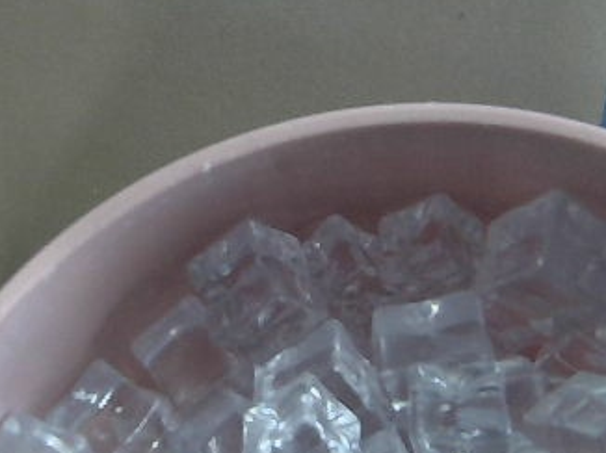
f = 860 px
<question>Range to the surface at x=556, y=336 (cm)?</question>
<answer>Somewhere near 19.3 cm.</answer>
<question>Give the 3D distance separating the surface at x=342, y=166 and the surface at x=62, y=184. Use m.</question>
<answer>It's about 0.101 m.</answer>
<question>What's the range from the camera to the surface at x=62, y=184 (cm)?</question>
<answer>Roughly 23.7 cm.</answer>
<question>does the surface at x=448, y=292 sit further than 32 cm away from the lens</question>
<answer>No.</answer>
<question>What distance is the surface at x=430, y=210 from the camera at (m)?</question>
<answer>0.195 m, roughly.</answer>
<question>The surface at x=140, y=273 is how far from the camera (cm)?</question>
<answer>Looks like 18.6 cm.</answer>
